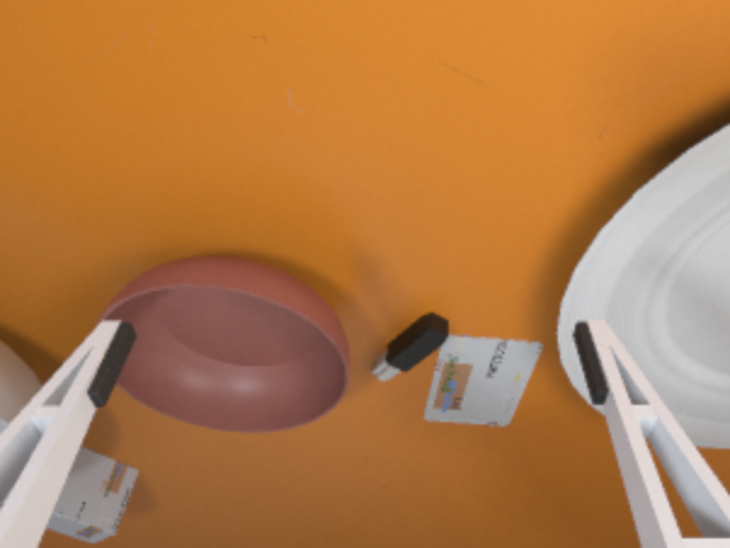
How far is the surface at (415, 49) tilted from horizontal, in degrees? 0 degrees
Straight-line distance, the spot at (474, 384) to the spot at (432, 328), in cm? 7cm
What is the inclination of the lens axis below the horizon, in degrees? 44 degrees
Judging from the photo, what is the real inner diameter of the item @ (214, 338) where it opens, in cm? 11cm
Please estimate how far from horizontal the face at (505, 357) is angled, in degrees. 0 degrees
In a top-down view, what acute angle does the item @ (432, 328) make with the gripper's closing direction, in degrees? 54 degrees
